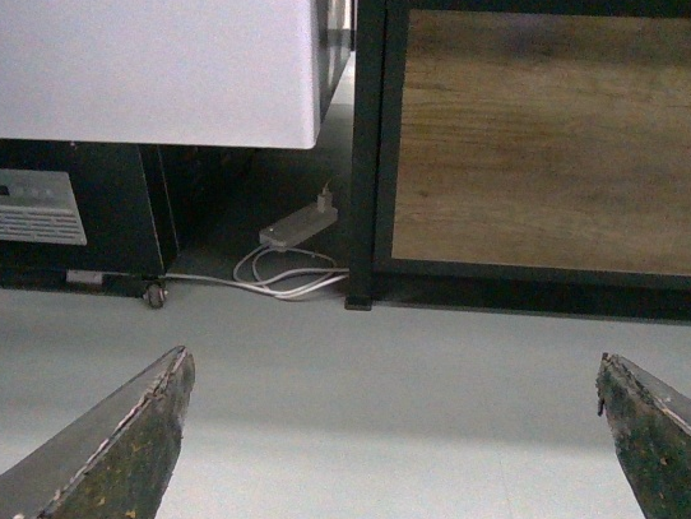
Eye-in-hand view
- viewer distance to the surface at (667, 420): 7.9 centimetres
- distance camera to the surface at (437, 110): 82.6 centimetres
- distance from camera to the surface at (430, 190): 90.4 centimetres
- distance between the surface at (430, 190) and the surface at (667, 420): 84.4 centimetres
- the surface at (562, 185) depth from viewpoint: 87.0 centimetres
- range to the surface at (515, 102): 80.8 centimetres
